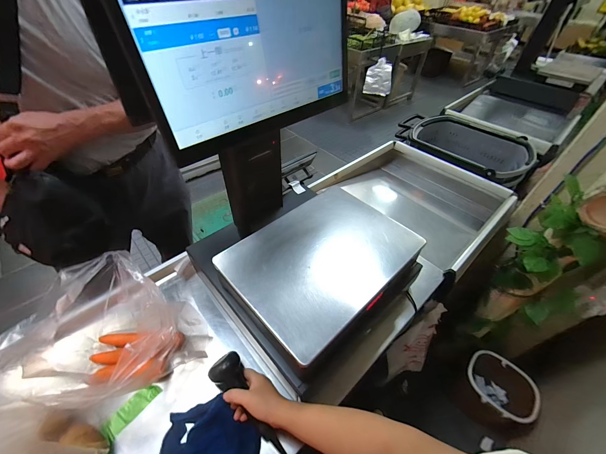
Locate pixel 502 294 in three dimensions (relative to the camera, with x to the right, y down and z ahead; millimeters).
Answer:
(724, 244, 946)

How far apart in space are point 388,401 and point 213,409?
1110 mm

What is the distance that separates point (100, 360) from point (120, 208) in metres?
0.45

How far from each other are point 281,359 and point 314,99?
1.603 ft

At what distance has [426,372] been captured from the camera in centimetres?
125.5

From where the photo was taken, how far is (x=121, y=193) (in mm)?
784

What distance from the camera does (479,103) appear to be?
5.227 feet

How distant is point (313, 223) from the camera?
61.8 centimetres

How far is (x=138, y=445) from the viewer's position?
63.7 centimetres

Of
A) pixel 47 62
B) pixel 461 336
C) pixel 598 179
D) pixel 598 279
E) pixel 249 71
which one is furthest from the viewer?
pixel 461 336

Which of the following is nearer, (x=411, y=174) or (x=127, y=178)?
(x=127, y=178)

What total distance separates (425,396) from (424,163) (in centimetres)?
110.2

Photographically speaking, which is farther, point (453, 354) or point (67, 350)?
point (453, 354)

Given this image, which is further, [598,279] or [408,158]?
[408,158]

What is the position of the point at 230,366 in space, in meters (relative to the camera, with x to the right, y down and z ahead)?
(-0.139, 0.267, 0.499)

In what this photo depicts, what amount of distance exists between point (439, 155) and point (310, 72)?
92.6 cm

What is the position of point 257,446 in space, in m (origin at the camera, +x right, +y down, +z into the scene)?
(-0.082, 0.394, 0.470)

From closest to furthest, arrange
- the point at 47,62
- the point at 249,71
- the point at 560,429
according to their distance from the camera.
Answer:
the point at 249,71, the point at 47,62, the point at 560,429

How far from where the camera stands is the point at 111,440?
0.46 m

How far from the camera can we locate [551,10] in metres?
1.18

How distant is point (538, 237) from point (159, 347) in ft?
3.60

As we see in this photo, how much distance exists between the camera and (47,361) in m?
0.48

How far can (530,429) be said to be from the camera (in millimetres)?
979
